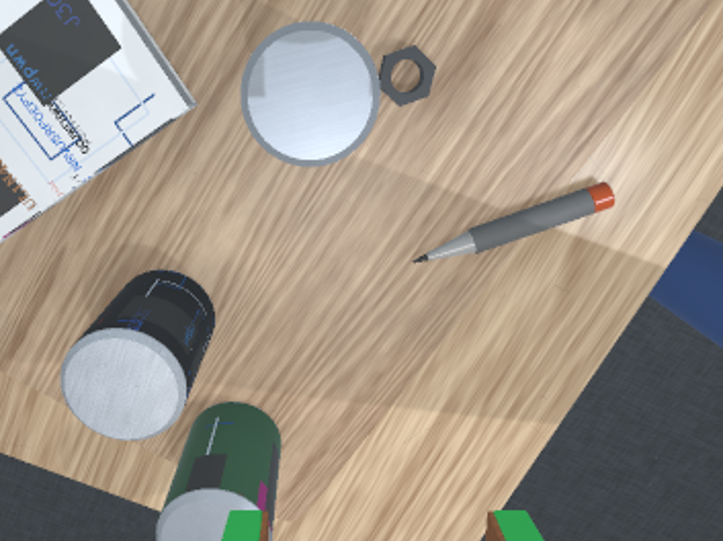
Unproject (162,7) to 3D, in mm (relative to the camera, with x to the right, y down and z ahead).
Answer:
(-126, -167, 369)

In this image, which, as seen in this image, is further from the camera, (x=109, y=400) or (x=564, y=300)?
(x=564, y=300)

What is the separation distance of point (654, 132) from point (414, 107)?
16.0 cm

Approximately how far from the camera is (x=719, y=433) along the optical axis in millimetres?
1299

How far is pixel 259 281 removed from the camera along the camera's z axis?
43.4 centimetres

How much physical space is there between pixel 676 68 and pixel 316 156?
10.37 inches

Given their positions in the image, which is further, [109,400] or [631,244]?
[631,244]

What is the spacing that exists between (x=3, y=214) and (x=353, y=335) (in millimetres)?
257

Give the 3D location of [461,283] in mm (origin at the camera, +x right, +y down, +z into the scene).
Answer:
(71, 10, 445)

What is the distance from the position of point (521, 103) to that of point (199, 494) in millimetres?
323

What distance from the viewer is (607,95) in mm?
408

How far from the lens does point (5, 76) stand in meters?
0.35

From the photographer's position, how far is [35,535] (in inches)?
50.73

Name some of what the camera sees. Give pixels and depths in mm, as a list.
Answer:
- book (11, 89): 349 mm
- can (310, 93): 276 mm
- nut (422, 82): 380 mm
- marker (527, 222): 414 mm

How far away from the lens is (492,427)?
0.49 meters

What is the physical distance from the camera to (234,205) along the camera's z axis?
0.41m

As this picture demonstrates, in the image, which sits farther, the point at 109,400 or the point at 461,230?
the point at 461,230

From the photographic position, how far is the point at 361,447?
487mm
